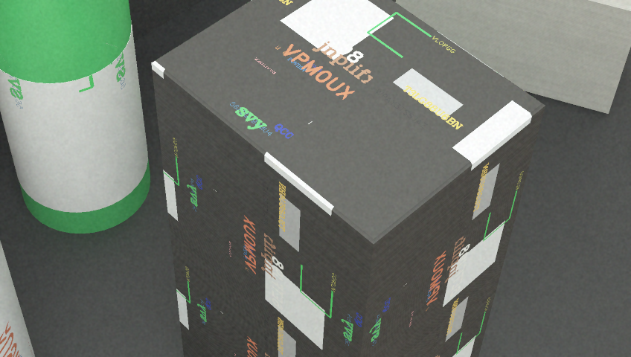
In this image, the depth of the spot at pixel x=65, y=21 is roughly 41.8 centimeters.
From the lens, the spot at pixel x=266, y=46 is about 33.6 centimeters away.
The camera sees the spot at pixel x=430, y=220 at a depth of 31.4 centimeters.
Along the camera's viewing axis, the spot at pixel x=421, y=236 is 31.6 centimeters out.
